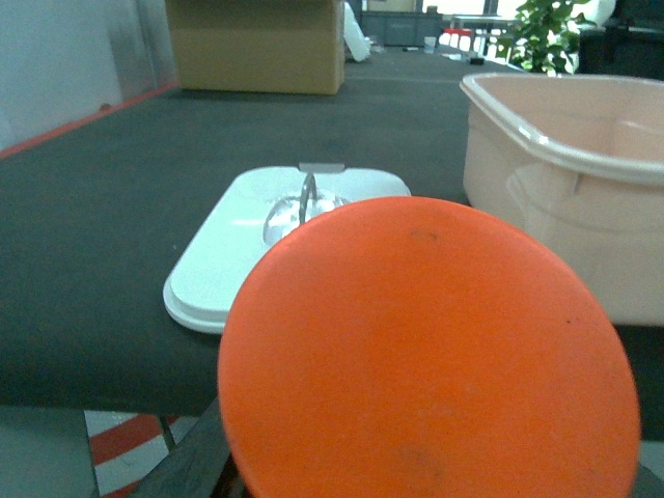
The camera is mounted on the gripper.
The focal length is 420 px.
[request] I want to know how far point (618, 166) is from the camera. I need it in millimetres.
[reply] The depth is 235 mm.
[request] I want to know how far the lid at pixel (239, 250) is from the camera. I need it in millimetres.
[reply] The depth is 417 mm.
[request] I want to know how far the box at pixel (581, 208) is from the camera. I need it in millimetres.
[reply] The depth is 266 mm.
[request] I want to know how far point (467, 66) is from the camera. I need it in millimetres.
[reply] The depth is 1836 mm.
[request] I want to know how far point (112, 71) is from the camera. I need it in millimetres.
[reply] The depth is 1036 mm.
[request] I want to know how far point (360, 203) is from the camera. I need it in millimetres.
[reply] The depth is 72 mm.
